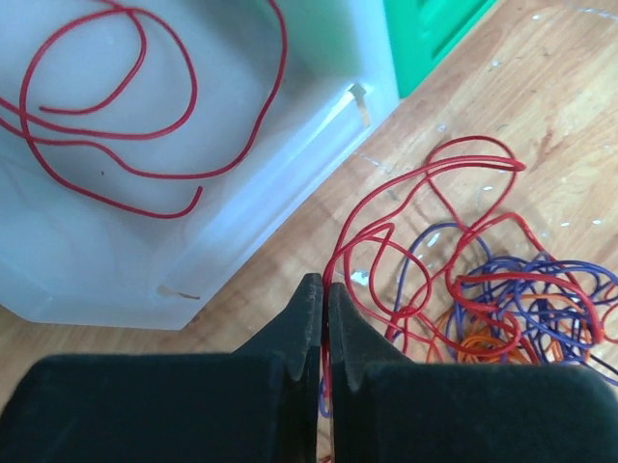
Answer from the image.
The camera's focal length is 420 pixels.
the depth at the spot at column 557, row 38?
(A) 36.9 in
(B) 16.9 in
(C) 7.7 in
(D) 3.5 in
(C)
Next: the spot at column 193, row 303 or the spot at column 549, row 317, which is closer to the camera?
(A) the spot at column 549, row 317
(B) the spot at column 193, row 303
(B)
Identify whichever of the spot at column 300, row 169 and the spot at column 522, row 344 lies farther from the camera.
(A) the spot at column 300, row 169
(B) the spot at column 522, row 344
(B)
